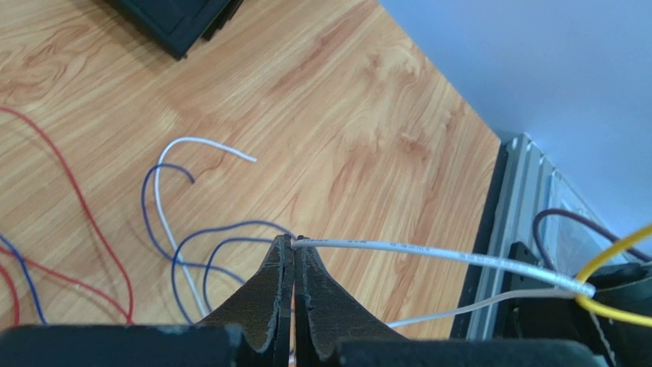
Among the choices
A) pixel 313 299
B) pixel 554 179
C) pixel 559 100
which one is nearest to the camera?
pixel 313 299

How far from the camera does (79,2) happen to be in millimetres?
290

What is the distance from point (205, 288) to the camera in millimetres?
265

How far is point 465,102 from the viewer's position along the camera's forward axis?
58.4cm

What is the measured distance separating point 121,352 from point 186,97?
306 millimetres

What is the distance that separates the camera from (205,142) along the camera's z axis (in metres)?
0.31

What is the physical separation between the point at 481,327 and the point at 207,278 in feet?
0.93

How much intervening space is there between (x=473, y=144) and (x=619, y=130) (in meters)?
0.21

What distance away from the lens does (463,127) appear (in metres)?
0.55

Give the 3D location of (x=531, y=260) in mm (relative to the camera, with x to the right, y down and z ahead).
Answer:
(232, 88, 505)

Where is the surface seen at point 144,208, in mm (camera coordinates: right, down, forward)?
(-113, 16, 260)

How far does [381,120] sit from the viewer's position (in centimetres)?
45.3

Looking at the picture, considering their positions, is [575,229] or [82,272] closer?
[82,272]

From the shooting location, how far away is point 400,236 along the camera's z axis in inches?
15.67

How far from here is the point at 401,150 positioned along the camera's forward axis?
0.45m

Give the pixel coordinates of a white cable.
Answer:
(431,252)

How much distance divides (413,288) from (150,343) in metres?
0.37

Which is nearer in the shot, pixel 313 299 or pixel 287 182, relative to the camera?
pixel 313 299
